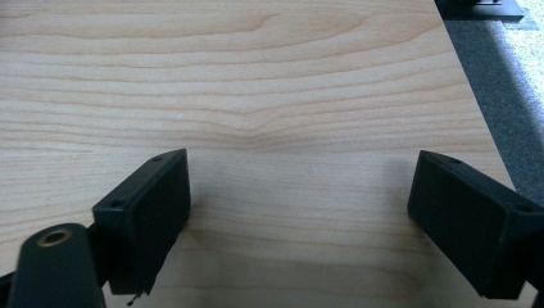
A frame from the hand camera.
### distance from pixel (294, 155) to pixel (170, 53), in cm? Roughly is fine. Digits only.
8

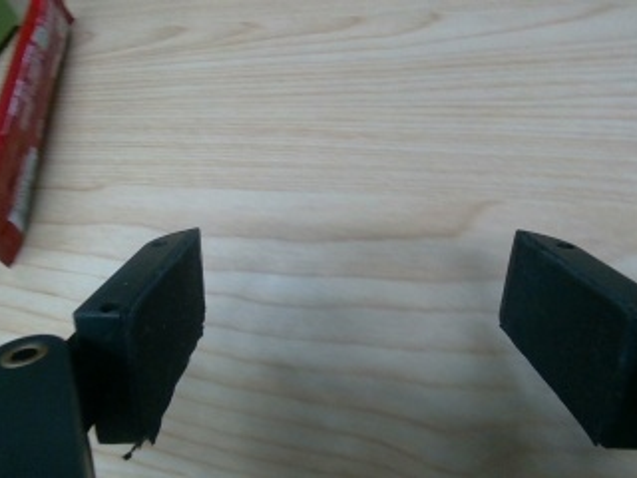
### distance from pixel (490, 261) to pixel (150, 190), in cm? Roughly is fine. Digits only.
12

